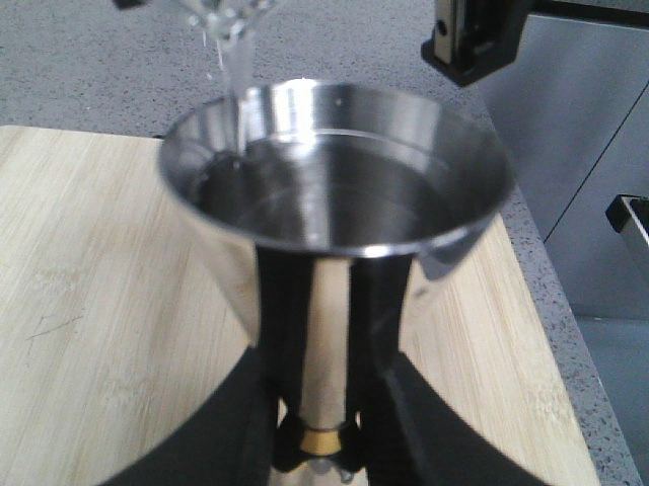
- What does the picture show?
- Black gripper fingers hold a shiny metal cup that narrows toward the bottom over a light wooden board on a speckled grey countertop.
- Depth check: which is nearer the camera, the surface at (114,23) or the jigger at (335,217)?
- Pretty sure it's the jigger at (335,217).
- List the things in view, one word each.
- cup, gripper, board, countertop
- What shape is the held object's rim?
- The rim is round.
- Between the surface at (123,148) and the jigger at (335,217), what's the distance? A rough figure will do.
- Estimated: 20 centimetres.
- How much distance separates the camera from the surface at (123,148)? A rough figure will do.
- The surface at (123,148) sits about 27 centimetres away.
